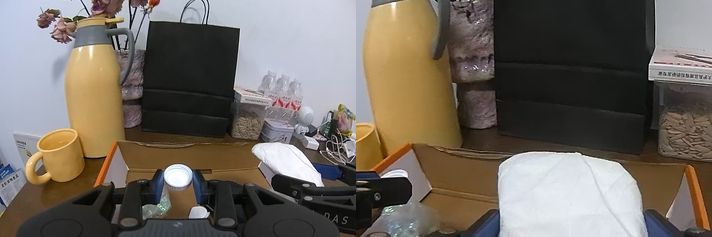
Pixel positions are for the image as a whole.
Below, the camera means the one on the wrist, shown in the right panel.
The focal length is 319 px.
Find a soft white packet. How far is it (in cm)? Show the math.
Position in the image: (571, 220)
Endpoints: (499, 227), (646, 227)
Apparent span = 646 - 499 = 147 px
Real span ~ 6.1 cm
Depth = focal length * real span / apparent span = 319 * 6.1 / 147 = 13.2 cm
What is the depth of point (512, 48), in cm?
49.3
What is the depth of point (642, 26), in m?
0.397
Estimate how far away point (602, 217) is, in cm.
13.1
